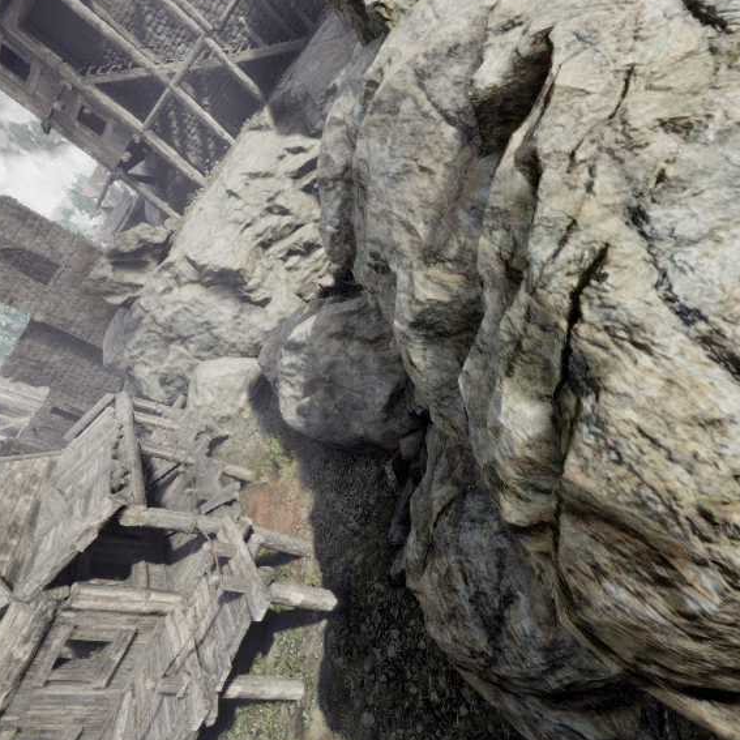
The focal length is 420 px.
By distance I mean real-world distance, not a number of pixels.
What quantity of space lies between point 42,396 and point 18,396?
2161 millimetres

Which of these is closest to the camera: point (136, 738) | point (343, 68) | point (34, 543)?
point (136, 738)

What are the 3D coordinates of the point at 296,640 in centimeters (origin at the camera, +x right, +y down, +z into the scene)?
(-180, 674, 1039)

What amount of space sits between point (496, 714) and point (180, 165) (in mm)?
22563

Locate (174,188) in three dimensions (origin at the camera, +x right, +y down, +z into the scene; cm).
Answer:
(-977, -908, 2147)

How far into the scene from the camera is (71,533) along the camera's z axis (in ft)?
29.5

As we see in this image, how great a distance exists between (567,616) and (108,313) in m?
35.1

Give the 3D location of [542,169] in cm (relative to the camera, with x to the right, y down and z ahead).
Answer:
(68, -79, 163)

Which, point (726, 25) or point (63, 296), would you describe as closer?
point (726, 25)

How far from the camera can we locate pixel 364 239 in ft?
17.0

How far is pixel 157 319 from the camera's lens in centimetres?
1868

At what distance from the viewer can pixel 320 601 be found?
911 cm

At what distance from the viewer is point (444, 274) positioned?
124 inches

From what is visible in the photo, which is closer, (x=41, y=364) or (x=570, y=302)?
(x=570, y=302)

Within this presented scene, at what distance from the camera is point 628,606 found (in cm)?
109

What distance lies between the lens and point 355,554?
33.4ft

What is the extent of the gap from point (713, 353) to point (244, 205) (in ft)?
60.0

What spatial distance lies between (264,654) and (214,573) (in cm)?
298

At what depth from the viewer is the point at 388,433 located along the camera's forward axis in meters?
10.0

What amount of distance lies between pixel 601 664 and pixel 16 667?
437 inches

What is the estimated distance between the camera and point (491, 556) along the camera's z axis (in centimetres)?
463

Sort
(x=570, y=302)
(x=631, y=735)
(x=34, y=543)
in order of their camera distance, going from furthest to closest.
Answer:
(x=34, y=543) → (x=631, y=735) → (x=570, y=302)

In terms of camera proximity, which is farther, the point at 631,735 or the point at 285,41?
the point at 285,41
